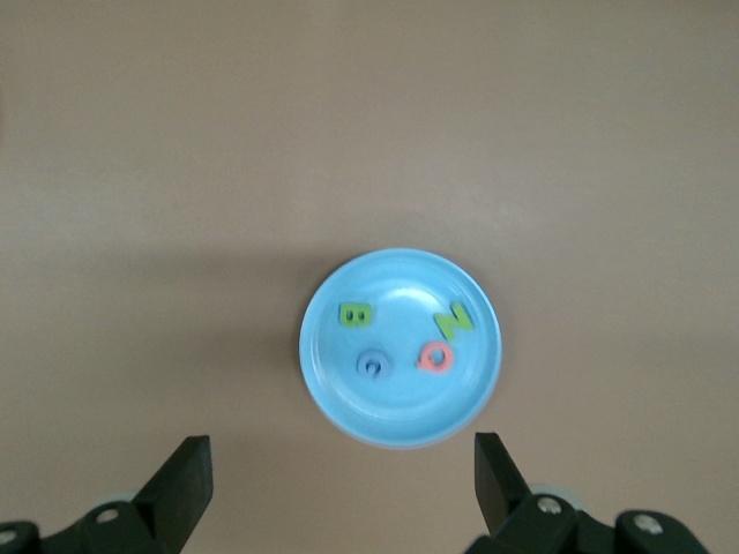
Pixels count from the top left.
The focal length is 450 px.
### What distance separates the blue plate at <393, 416> from the camera? A rough figure will do.
459 millimeters

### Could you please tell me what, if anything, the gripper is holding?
The gripper doesn't appear to be holding anything.

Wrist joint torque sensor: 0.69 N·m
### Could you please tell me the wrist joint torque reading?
0.69 N·m

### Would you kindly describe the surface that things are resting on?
A plain, smooth beige surface

### I'd like the distance from the camera to the spot at <234, 419>. A rough figure will do.
471 millimeters

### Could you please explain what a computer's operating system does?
An operating system manages a computer's hardware and lets other programs run on it.

### How far is it from the spot at <207, 237> over to the blue plate at <393, 416>? A rough figure will do.
265 millimeters

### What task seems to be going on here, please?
It isn't certain, but the robot may be sorting or moving small letter shapes on or off a plate.

### Need depth of the spot at <25, 134> from the camera. A rough figure will do.
450 millimeters

